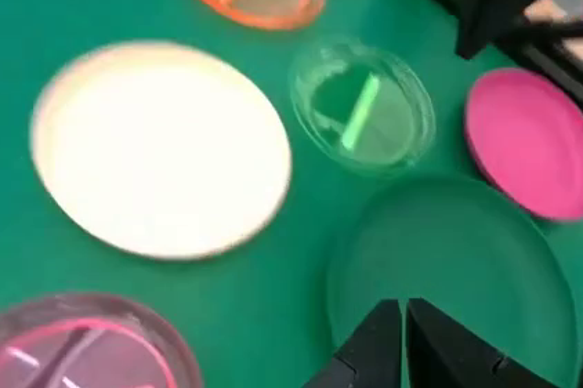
The displacement from the fingertips to the purple plate near x=50, y=387 in the end-effector frame is 20.8cm to the left, 12.7cm down and 14.0cm forward.
